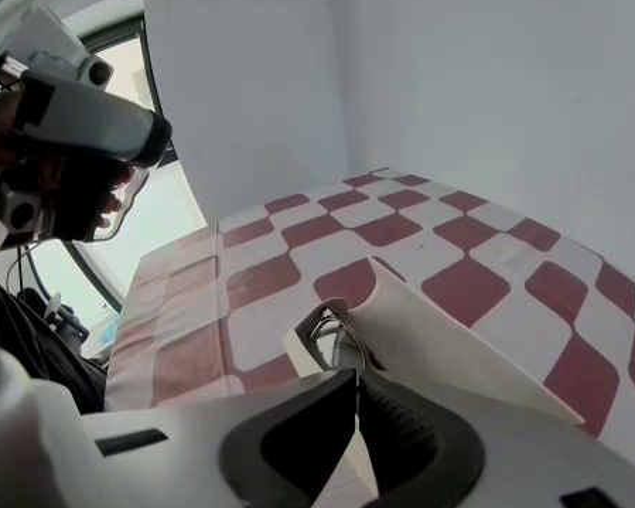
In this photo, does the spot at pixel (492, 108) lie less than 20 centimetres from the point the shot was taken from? No.
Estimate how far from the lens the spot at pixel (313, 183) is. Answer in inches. 59.9 inches.
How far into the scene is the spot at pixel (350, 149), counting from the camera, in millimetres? 1469 millimetres.
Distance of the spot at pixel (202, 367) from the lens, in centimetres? 16.9 centimetres.
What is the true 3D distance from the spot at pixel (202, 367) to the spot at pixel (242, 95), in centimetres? 133.4 centimetres.
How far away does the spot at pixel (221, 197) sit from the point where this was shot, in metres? 1.277 metres.
